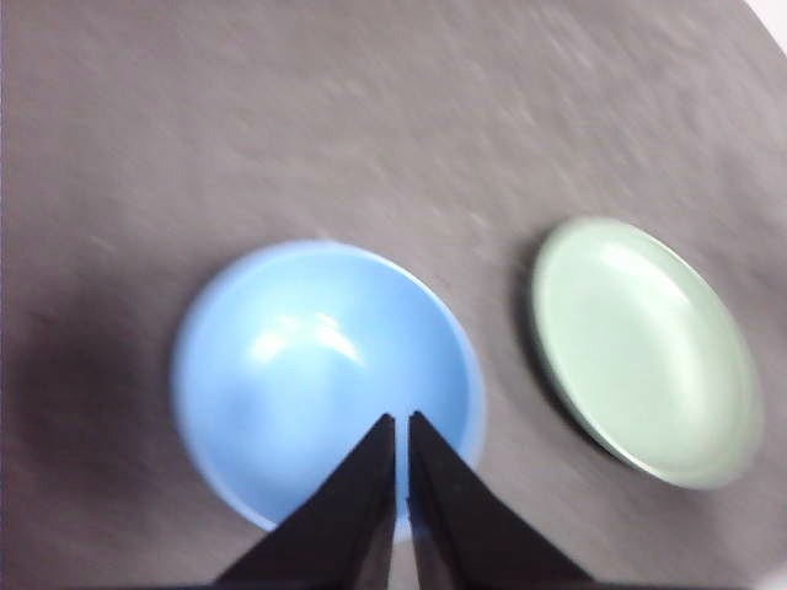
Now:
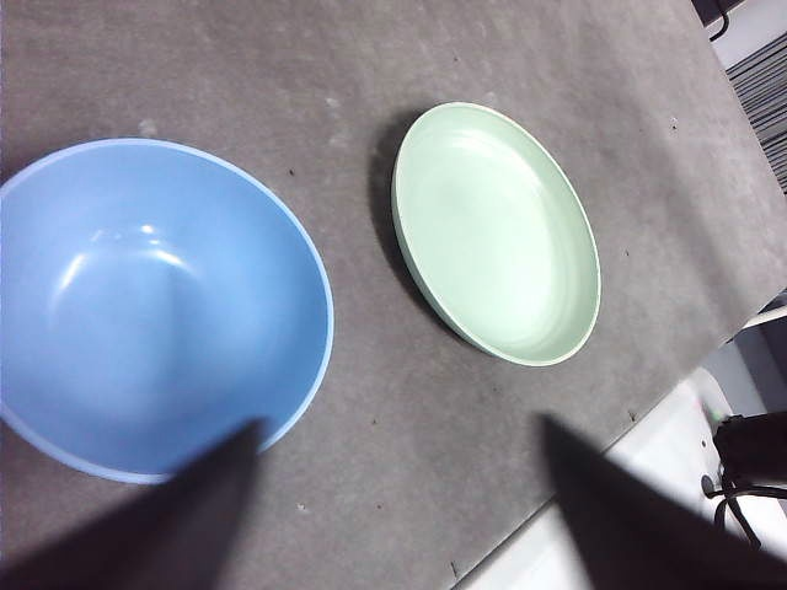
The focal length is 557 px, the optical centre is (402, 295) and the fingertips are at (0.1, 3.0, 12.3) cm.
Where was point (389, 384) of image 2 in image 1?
[521, 484]
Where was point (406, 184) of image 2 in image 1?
[551, 296]
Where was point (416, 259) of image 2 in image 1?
[559, 366]
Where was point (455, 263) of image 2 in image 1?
[594, 372]
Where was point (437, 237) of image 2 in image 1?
[576, 346]
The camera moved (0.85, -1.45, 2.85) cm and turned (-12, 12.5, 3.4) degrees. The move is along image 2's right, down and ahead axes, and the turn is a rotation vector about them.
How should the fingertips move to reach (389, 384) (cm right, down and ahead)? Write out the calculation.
Same point in image 1: (521, 484)
Lens distortion: small
Without the rotation = (521, 484) rotated by (12, -12.5, -3.4) degrees = (402, 354)
Disparity in y = 354 - 384 = -30 px
Pixels from centre = 354 - 295 = 59 px
Depth = (focal length * move down - pixels from centre * move ahead) / disparity = (557 * (-1.45) - 59 * 2.85) / (-30) = (-807.65 - 168.15) / (-30) = -975.8 / (-30) = 32.5 cm
Right of the camera = (x - centre x) * depth / focal length = (389 - 402) * 32.5 / 557 = -0.8 cm
Down from the camera = (y - centre y) * depth / focal length = (384 - 295) * 32.5 / 557 = 5.2 cm
Offset = (right, down, depth) - fingertips = (-0.8, 5.2, 32.5) - (0.1, 3.0, 12.3) = (-0.9, 2.2, 20.2) cm
Between the fingers? no
